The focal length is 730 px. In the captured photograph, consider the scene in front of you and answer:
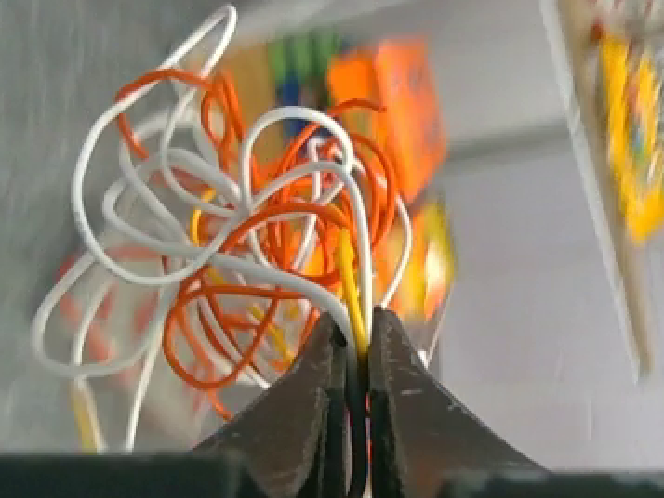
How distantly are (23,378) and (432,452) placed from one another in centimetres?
30.2

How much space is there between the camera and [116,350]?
0.36 m

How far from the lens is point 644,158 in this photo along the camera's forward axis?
1.477 feet

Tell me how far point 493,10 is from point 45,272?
1.773 feet

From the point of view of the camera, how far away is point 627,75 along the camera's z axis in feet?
1.44

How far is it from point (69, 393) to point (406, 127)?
0.29m

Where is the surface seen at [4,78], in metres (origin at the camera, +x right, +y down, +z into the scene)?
(-0.157, -0.082, 0.355)

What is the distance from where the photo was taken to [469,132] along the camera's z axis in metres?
0.95

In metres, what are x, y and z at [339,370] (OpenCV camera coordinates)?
(0.001, 0.020, 0.118)

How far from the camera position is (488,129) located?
95.1cm

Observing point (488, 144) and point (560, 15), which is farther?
point (488, 144)

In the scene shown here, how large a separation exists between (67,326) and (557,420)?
663mm

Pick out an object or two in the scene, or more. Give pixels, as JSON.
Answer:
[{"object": "tangled cables", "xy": [237, 233]}]

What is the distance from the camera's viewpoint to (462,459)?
0.248 feet

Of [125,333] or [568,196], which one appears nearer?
[125,333]

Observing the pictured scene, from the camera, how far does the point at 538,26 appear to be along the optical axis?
0.76 meters

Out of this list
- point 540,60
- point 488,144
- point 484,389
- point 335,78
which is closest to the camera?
point 335,78

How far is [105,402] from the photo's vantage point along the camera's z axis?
37.7 centimetres
